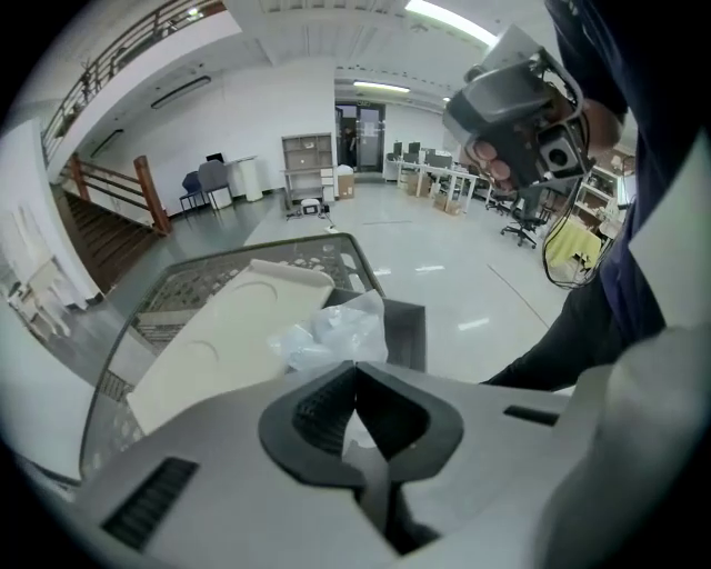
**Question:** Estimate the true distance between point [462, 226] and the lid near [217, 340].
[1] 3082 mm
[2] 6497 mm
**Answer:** 1

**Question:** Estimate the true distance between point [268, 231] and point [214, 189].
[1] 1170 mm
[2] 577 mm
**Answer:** 1

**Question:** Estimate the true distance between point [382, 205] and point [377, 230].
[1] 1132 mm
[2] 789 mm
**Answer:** 1

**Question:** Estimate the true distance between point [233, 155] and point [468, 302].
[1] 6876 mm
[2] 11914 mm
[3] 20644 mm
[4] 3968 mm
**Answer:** 4

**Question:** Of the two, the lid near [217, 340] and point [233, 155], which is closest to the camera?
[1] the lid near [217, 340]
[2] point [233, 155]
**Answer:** 1

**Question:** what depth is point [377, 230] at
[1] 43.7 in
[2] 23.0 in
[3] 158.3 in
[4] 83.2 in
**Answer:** 4

